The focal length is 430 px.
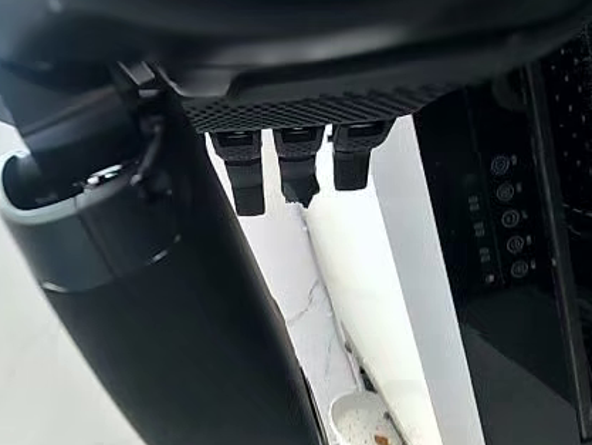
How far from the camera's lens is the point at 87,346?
6.4 cm

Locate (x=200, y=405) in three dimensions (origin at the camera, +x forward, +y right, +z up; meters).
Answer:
(0.072, -0.017, -0.032)

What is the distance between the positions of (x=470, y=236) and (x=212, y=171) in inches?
15.43

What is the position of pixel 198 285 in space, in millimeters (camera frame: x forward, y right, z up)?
(65, -15, -10)

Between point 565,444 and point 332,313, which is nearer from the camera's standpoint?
point 565,444

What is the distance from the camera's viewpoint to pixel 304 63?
53 millimetres

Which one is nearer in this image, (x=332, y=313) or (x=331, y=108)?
(x=331, y=108)

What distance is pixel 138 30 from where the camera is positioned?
0.05m

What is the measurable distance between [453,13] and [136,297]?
54 mm

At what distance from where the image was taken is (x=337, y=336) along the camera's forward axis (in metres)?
0.93

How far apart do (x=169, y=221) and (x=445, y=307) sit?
0.38 metres

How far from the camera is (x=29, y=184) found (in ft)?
0.19

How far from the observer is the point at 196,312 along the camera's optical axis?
6.6 centimetres

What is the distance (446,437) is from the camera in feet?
1.38

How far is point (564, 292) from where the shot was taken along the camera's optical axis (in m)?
0.45

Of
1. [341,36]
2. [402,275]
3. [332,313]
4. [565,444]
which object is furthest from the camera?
[332,313]

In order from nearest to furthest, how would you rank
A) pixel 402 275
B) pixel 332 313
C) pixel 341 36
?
pixel 341 36
pixel 402 275
pixel 332 313

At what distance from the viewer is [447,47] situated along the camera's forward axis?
0.176 ft

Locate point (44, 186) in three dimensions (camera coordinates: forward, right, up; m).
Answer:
(0.057, -0.036, 0.005)

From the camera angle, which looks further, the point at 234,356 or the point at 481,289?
the point at 481,289
